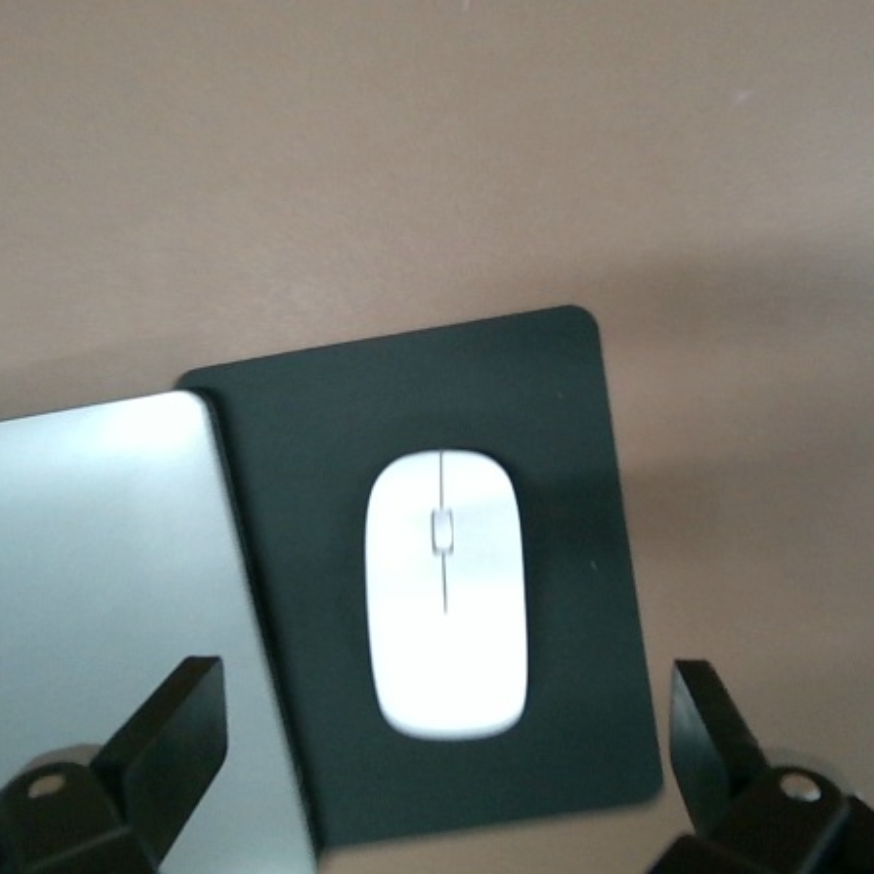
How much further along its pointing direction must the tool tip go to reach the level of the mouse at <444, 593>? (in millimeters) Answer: 114 mm more.
